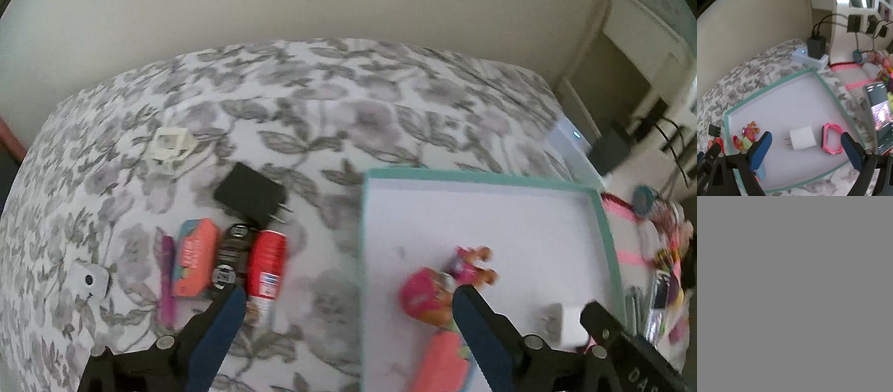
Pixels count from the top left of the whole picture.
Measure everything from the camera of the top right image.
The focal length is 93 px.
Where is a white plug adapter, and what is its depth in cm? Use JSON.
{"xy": [802, 139], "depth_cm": 15.8}
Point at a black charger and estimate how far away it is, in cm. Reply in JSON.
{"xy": [816, 46], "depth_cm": 20.4}
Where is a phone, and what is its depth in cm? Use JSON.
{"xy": [879, 117], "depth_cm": 14.5}
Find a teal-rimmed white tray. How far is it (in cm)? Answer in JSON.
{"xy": [767, 87], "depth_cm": 22.0}
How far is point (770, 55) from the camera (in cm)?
32.8
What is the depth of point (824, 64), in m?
0.26
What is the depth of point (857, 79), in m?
0.26
